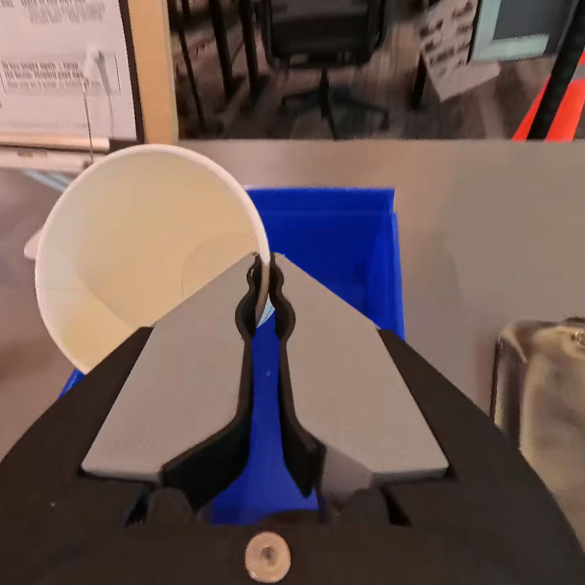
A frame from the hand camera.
Input: How far does the spot at pixel [72, 118] lie from the point of view of this shot? Measure in mm. Format: JSON
Output: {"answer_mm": 332}
Input: Identify whichever of the spot at pixel [521, 308] and the spot at pixel [542, 173] lies farther from the camera. Format: JSON
Output: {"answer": "spot at pixel [542, 173]"}
Input: Which of the spot at pixel [261, 415] and the spot at pixel [243, 260] is at the greater distance from the camera? Format: JSON
Output: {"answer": "spot at pixel [261, 415]"}
Input: What's the camera depth reading for the spot at pixel [158, 467]? Measure in mm. Format: JSON
Output: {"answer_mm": 63}
Input: Length of the straight line joining the spot at pixel [158, 467] and the spot at pixel [521, 308]? Measure in mm. Format: JSON
Output: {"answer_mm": 397}
Input: In the actual world, the spot at pixel [243, 260] is how far from the spot at pixel [41, 283]? Measure in mm. Format: JSON
Output: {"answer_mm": 81}
Input: Please report the distance between the lens and the spot at pixel [41, 283]. Measure in mm. Format: JSON
Output: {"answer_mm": 139}
